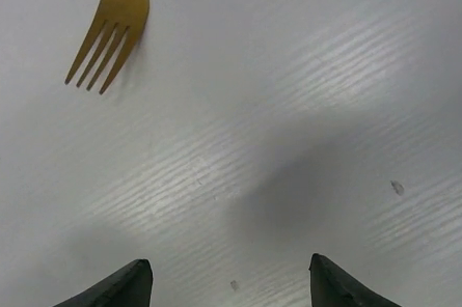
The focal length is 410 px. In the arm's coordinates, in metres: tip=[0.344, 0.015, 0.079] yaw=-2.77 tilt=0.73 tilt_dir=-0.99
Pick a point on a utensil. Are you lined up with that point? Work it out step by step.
Utensil: pixel (120, 17)
Where the gripper would land if lowered vertically: (254, 236)
Offset right in the picture ≈ -0.059 m
Offset up in the picture ≈ 0.104 m
Picture right, in the arm's axes = (cos(yaw), sin(yaw)) = (cos(-2.77), sin(-2.77)) = (-0.932, -0.363)
Picture up, in the arm's axes = (-sin(yaw), cos(yaw)) = (0.363, -0.932)
Move = offset right * picture right + offset up * picture up = -0.059 * (-0.932, -0.363) + 0.104 * (0.363, -0.932) = (0.093, -0.076) m
New position = tip + move = (0.344, 0.015) + (0.093, -0.076) = (0.437, -0.061) m
Distance to move = sqrt(0.093^2 + (-0.076)^2) = 0.120 m
Lined up (within 0.02 m)? 0.120 >= 0.02, so no
